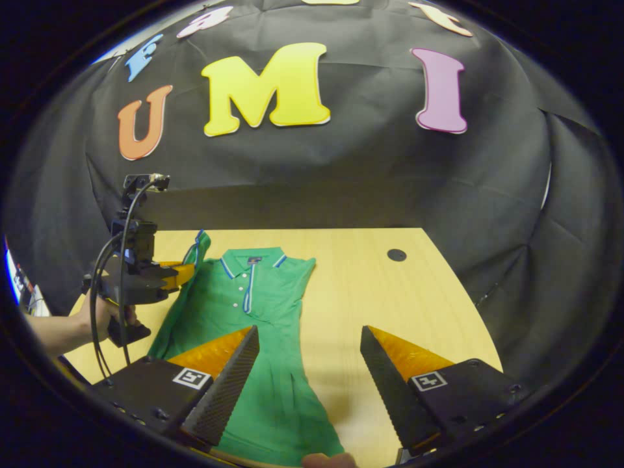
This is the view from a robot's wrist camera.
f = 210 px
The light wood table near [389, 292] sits 41.4 cm from the camera.
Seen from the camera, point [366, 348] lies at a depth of 12.7 cm.
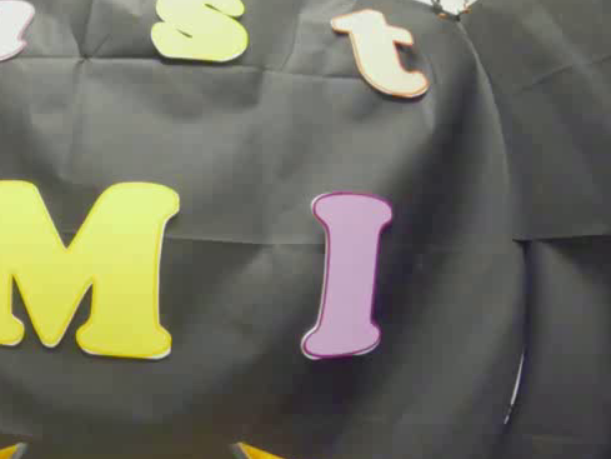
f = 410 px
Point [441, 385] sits 71.4 cm from the camera.
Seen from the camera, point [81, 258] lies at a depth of 54.0 cm.
